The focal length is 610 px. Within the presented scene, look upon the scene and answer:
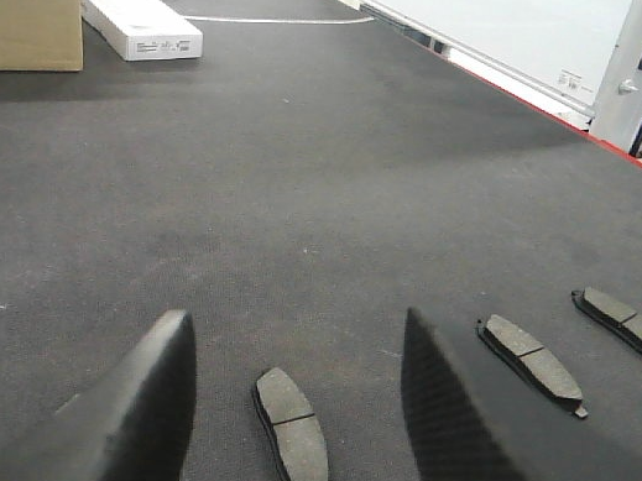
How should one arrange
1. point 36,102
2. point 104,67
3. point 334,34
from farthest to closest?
point 334,34, point 104,67, point 36,102

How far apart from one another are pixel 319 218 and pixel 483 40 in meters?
0.793

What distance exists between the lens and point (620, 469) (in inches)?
3.02

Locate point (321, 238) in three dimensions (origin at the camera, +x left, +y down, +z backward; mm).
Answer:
(1, -2, -658)

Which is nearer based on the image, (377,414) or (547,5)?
(377,414)

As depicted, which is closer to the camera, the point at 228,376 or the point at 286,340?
the point at 228,376

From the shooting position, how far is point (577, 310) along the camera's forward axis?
622 millimetres

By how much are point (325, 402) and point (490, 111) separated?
0.764 metres

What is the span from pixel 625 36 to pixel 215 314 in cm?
84.4

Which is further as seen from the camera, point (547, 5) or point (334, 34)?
point (334, 34)

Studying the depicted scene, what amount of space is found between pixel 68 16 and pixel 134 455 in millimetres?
957

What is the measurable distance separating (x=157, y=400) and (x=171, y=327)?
0.064 ft

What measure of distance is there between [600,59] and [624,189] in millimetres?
286

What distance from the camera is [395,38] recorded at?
4.648 ft

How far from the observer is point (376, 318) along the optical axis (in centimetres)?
56.1

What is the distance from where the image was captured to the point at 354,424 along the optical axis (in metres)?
0.461

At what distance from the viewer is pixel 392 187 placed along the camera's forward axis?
30.83 inches

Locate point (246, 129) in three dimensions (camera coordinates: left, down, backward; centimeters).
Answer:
(10.7, -16.0, -86.6)

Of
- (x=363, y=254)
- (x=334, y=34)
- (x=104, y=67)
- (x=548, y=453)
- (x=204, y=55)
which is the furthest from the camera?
(x=334, y=34)

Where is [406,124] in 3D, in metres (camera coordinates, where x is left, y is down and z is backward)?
(-0.136, -0.186, -0.972)

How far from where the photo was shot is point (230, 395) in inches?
18.23

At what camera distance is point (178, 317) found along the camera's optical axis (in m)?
0.122

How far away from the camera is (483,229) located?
72.7cm
